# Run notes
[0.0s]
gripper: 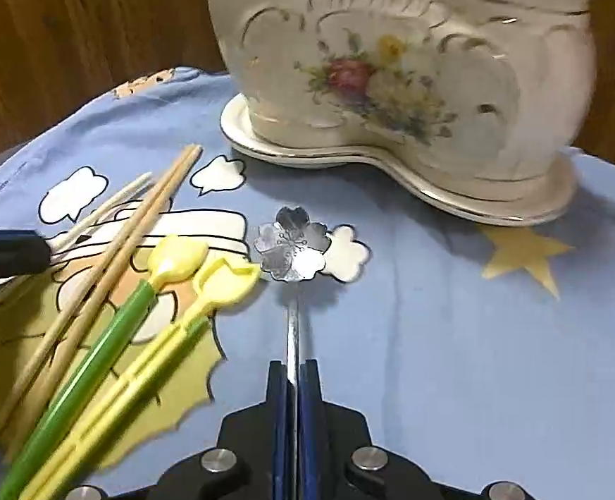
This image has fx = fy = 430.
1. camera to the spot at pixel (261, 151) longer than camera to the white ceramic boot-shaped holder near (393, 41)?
Yes.
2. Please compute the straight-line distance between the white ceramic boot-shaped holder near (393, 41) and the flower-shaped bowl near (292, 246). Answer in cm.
8.4 centimeters.
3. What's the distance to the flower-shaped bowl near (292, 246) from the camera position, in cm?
15.8 centimeters.
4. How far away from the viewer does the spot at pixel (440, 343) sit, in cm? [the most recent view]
14.9 centimeters.
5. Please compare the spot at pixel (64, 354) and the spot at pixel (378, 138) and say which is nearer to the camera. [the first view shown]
The spot at pixel (64, 354).
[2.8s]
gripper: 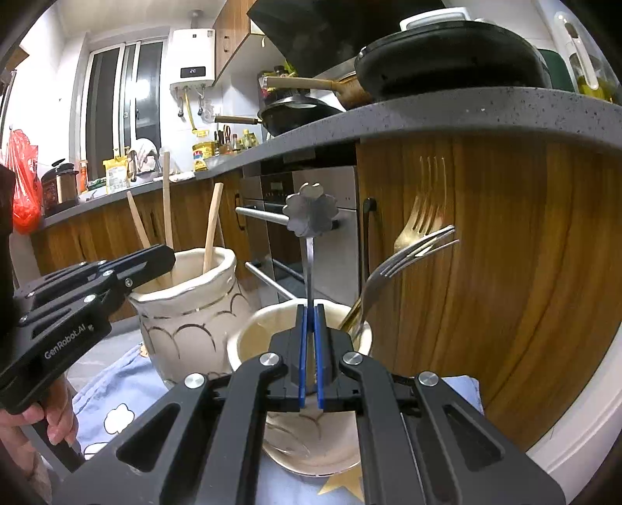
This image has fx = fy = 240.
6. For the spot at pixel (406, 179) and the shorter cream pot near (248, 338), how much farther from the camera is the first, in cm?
16.2 centimeters.
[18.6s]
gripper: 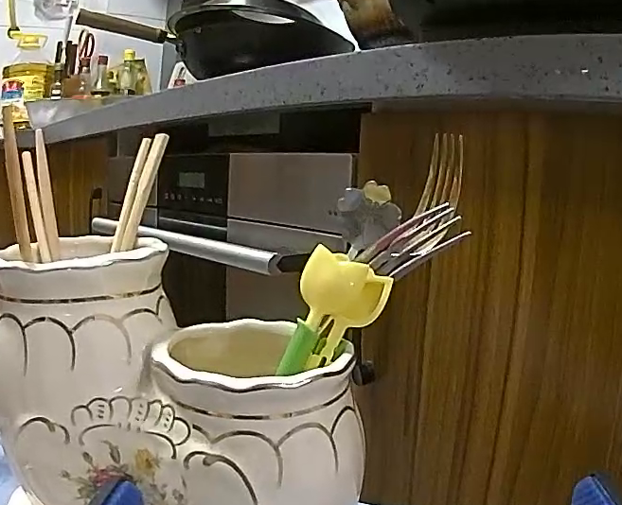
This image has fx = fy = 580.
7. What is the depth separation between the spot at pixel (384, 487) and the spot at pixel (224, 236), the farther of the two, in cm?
17.0 centimeters.
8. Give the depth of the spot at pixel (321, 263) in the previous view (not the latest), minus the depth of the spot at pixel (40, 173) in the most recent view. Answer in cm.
25.9 centimeters.
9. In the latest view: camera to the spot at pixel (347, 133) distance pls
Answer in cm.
57.9 centimeters.
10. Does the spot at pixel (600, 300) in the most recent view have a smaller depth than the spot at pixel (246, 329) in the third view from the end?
No.
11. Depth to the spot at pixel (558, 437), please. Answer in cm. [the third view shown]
37.3 centimeters.
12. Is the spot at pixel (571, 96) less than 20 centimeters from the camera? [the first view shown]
Yes.
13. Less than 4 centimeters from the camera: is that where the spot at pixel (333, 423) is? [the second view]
No.
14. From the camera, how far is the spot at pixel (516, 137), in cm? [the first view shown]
14.0 centimeters.
